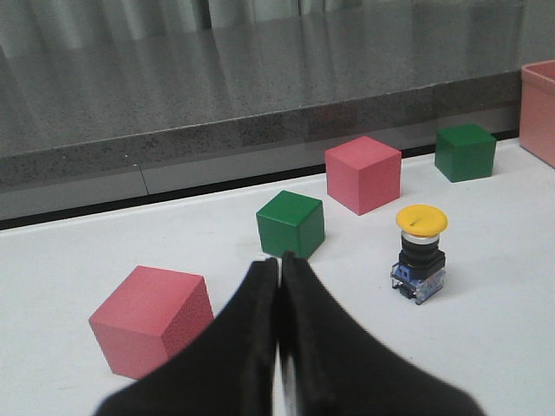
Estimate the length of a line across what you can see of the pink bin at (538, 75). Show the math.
Real span ≈ 11.5 cm
Opposite edges: (537, 62), (537, 156)
Span in pixels = 156 − 62 = 94 px
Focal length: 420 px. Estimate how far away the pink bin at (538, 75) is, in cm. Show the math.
Distance = focal length × real span ÷ span in pixels = 420 × 11.5 ÷ 94 = 51.4 cm
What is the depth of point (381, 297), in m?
0.371
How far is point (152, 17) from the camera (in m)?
1.065
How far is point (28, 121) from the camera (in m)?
0.593
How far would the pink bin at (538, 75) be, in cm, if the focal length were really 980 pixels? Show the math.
Distance = focal length × real span ÷ span in pixels = 980 × 11.5 ÷ 94 = 119.9 cm
